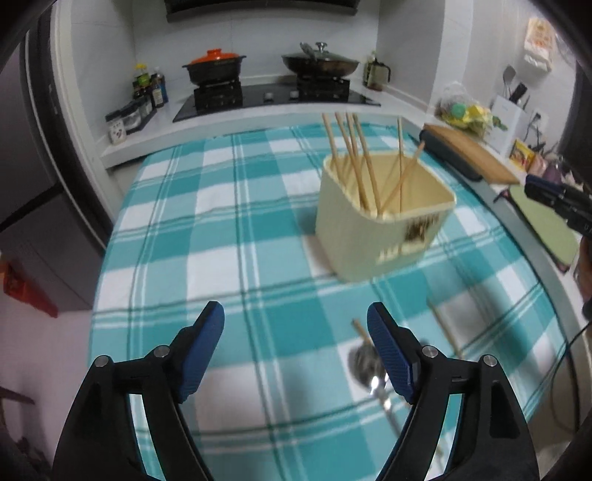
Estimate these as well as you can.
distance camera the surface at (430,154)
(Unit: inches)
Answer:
23.3in
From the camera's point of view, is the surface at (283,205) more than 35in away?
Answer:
no
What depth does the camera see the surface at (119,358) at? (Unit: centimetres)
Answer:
21.0cm
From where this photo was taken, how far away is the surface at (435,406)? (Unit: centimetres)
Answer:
4.5cm
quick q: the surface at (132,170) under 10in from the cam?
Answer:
no
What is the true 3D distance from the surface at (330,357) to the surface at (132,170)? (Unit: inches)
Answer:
29.2in
